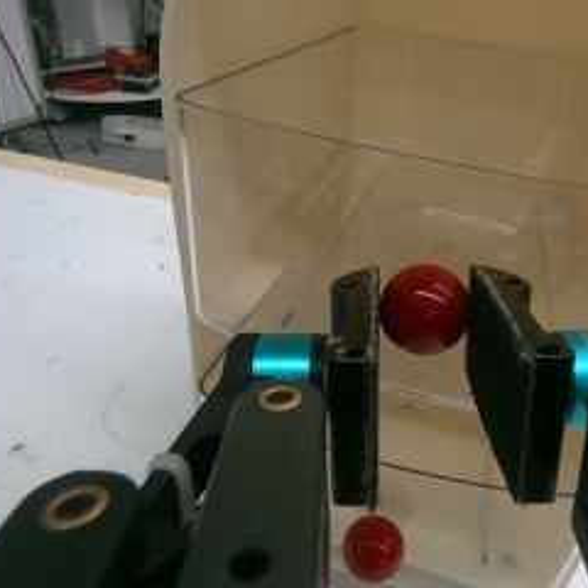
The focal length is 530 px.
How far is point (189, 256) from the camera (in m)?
0.136
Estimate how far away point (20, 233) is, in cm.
37.1
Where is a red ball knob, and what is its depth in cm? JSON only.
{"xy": [422, 307], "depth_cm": 10.0}
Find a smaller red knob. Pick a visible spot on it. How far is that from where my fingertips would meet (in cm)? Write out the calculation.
Where the fingertips would meet: at (411, 324), depth ≈ 11.2 cm
Smaller red knob: at (376, 547), depth ≈ 14.2 cm
Ahead = object depth − fingertip depth = 14.2 − 11.2 = 3.0 cm
Right of the fingertips ≈ -0.7 cm
Down from the fingertips ≈ 6.2 cm
Total distance = √(ahead² + right² + down²) = √(3.0² + (-0.7)² + 6.2²) = 6.9 cm
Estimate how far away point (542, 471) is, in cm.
8.0
